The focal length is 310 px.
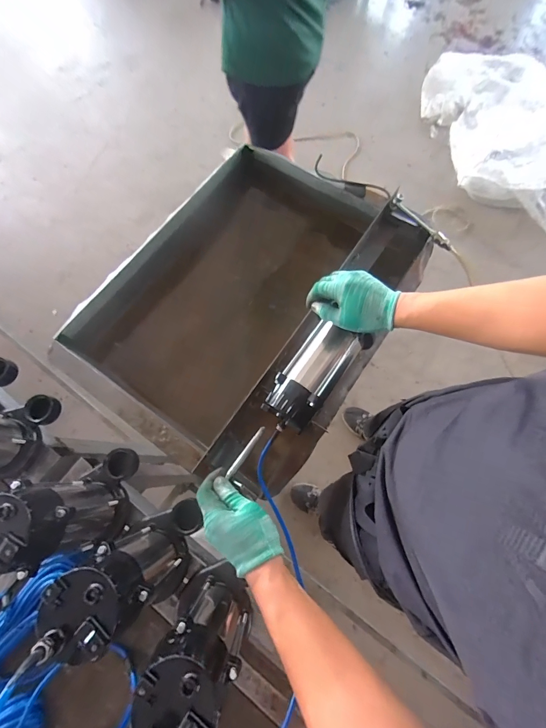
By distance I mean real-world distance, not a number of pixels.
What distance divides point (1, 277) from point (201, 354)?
145.3 cm

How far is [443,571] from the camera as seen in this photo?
0.236 m

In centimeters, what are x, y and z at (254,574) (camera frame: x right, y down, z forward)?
(-2.2, 24.8, 37.1)

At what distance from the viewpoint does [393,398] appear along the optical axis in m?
1.399

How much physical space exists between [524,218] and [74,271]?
233.9 cm

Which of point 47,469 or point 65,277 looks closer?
point 47,469

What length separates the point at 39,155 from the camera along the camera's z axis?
187.5cm

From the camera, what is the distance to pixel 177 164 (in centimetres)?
172.6

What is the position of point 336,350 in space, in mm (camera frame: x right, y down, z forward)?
(118, -25, 587)

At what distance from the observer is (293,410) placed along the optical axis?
0.527 metres

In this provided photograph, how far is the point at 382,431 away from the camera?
47.4 cm

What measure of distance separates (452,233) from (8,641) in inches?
82.97

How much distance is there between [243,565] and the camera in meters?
0.374

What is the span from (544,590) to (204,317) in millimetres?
807

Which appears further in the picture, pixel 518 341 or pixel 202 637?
pixel 518 341

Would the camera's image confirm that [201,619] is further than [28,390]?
No

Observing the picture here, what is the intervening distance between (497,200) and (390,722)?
211.1cm

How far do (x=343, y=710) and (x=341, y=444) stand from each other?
110.6cm

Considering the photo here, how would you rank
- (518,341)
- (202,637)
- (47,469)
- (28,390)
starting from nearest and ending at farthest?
(202,637), (518,341), (47,469), (28,390)

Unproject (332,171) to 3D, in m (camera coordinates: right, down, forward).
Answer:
(0.374, -1.198, 1.961)

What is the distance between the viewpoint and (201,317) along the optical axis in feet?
2.821

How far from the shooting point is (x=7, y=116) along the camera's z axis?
5.770 ft

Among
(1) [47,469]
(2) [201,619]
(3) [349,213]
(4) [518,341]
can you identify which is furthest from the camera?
(3) [349,213]
